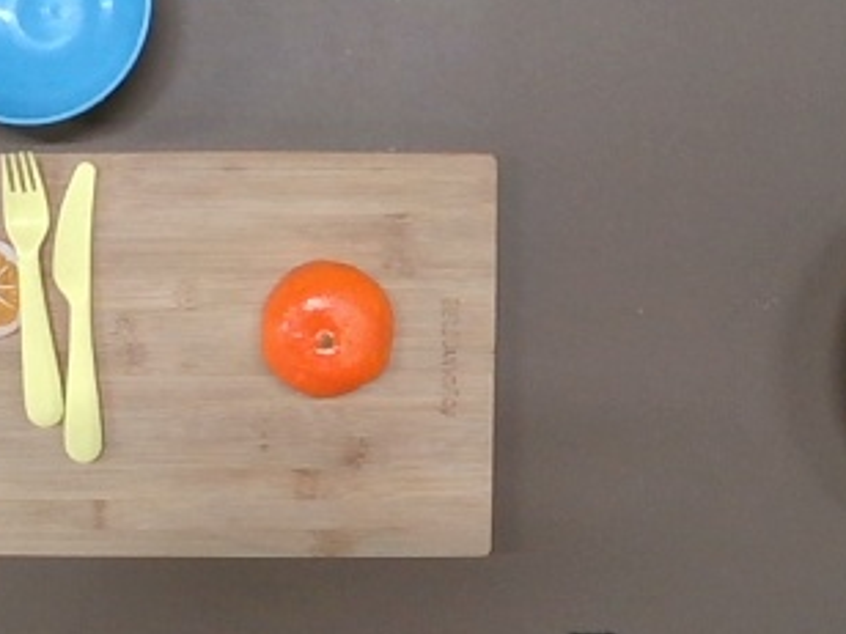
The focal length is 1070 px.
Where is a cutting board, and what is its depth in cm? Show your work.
Pixel: (223, 462)
Edges: (210, 155), (210, 555)
Apparent size = 555 − 155 = 400 px
True size ≈ 23.5 cm
Distance = focal length × true size / apparent size = 1070 × 23.5 / 400 = 62.9 cm
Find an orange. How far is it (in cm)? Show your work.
Pixel: (328, 311)
Edges: (328, 262), (328, 396)
Apparent size = 396 − 262 = 134 px
True size ≈ 7.2 cm
Distance = focal length × true size / apparent size = 1070 × 7.2 / 134 = 57.5 cm
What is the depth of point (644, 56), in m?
0.62
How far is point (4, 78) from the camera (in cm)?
59.1
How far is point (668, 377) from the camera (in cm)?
63.2
